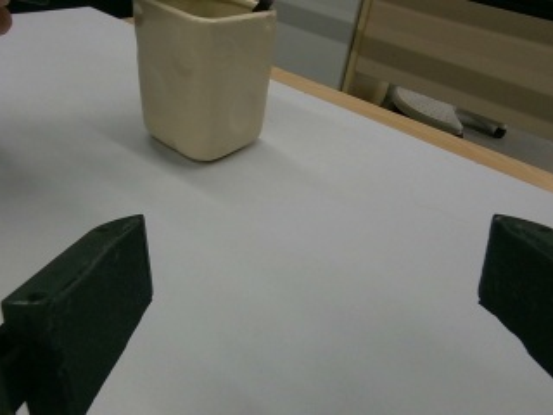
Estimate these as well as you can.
Operator: Tell me the distance from the viewpoint to pixel (x=279, y=102). (Unit: inches) Number only.
Robot: 16.1
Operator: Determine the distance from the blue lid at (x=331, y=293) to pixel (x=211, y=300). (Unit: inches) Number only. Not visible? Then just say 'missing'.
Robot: missing
Operator: Does this frame include the cup? Yes or no?
Robot: Yes
